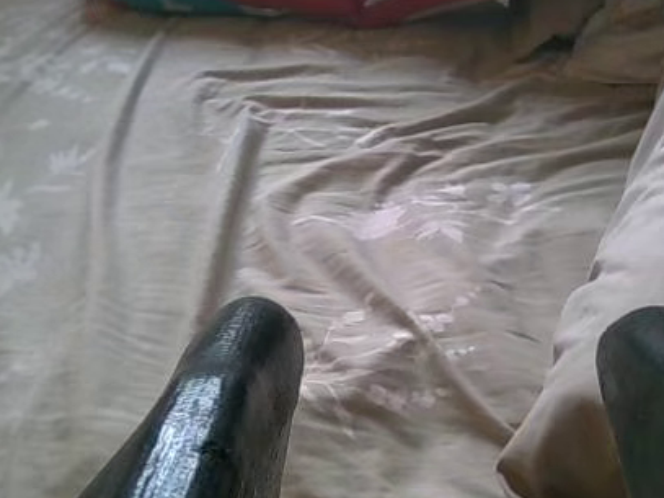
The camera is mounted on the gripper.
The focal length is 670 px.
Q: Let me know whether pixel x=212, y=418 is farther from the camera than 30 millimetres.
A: yes
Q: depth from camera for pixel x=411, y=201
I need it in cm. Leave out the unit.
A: 64.3
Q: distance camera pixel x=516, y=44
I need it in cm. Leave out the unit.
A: 84.0
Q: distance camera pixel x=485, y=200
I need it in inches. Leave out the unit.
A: 25.0
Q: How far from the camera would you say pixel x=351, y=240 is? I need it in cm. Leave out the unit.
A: 59.7
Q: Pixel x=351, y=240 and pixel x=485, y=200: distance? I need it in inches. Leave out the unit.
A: 5.6
